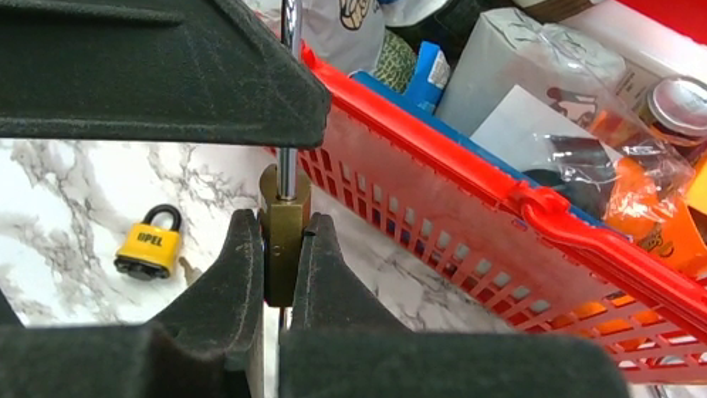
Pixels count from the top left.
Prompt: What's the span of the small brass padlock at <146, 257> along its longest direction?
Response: Probably 2.7 in.

